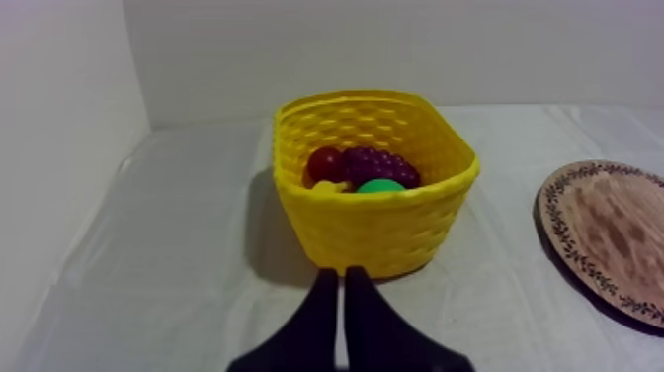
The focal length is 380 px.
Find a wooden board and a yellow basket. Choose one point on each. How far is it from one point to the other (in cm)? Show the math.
Wooden board: at (613, 237), depth ≈ 35.8 cm
Yellow basket: at (375, 237), depth ≈ 31.8 cm
Difference in the image plane ≈ 29.5 cm
Depth difference = 35.8 − 31.8 = 4.0 cm
Distance = √(difference in the image plane² + depth difference²) = √(29.5² + 4.0²) = 29.8 cm
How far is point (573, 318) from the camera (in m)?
0.292
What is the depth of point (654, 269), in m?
0.308
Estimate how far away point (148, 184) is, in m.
0.545
